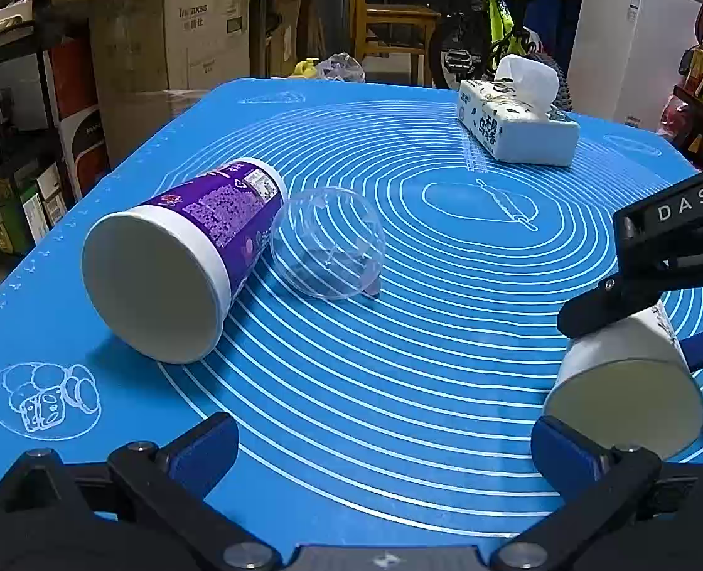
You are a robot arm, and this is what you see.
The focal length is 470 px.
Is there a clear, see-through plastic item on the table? Yes, a clear plastic cup or lid is on the table.
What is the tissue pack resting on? The tissue pack is resting on the mat that covers the table.
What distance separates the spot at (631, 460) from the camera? 3.1 inches
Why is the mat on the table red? The mat isn't red; it is blue with white line patterns.
